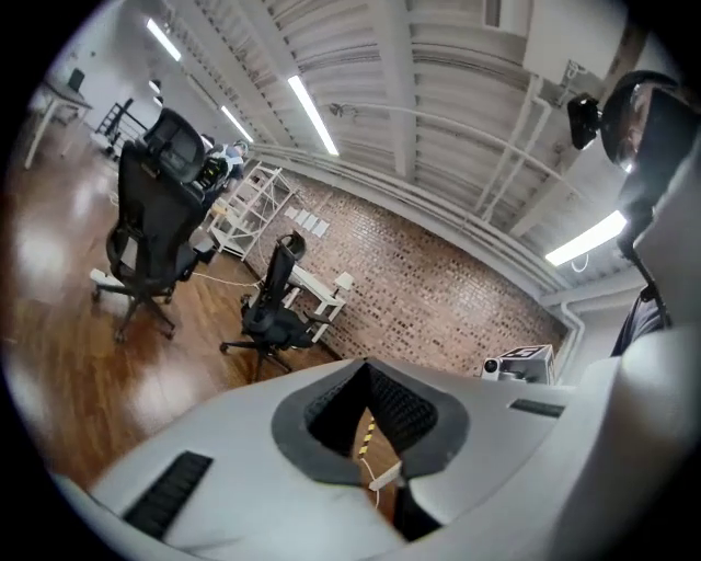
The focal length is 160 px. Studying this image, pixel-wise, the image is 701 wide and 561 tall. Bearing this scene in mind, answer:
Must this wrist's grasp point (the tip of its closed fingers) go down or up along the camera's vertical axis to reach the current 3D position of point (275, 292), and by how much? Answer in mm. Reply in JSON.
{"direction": "down", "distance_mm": 64}

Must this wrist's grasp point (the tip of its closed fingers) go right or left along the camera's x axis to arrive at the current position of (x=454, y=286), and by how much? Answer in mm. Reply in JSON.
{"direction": "right", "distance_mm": 1217}

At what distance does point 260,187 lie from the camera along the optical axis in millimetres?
2716

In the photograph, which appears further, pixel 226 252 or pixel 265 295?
pixel 226 252

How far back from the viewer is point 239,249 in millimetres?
2975

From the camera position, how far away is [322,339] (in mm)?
2256

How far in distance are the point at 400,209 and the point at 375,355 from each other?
220.6 centimetres

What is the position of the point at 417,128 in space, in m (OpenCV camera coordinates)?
(0.643, -1.726, 1.536)

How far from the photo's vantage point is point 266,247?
9.694ft

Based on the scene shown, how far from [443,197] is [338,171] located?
6.117ft

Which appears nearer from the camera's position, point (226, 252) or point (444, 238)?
point (444, 238)

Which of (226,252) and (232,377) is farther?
(226,252)

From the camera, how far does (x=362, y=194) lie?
2754 millimetres

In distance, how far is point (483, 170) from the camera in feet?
4.808

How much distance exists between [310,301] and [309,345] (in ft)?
4.168

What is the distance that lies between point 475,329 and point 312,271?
8.271ft

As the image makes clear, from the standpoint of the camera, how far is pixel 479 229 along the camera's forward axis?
181.6cm

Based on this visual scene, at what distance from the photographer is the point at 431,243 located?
7.505 feet

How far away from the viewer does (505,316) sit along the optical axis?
182.0cm

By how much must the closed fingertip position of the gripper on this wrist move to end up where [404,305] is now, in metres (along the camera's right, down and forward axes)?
(0.544, 0.371, 2.046)

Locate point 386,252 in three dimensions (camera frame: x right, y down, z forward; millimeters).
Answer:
(331, -310, 2397)

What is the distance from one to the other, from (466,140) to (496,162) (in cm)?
40.4

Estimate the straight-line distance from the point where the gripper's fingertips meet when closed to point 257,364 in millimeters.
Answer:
1394

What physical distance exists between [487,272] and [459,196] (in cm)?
116.0

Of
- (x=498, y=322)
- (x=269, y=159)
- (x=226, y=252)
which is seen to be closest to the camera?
(x=498, y=322)

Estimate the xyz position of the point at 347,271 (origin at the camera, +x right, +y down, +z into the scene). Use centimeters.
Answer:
(-23.5, -3.6, 244.7)

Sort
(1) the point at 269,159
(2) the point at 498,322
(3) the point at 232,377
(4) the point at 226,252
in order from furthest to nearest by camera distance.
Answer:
(1) the point at 269,159 → (4) the point at 226,252 → (2) the point at 498,322 → (3) the point at 232,377
